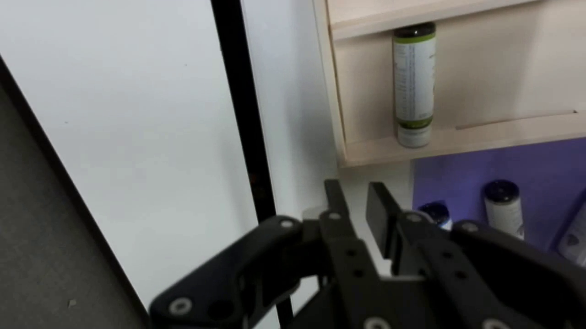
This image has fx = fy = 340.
From the image, the width of the white-labelled bottle is estimated at 1 inch.
End to end, the white-labelled bottle spans about 3 inches.
The white-labelled bottle sits 9 inches from the camera.
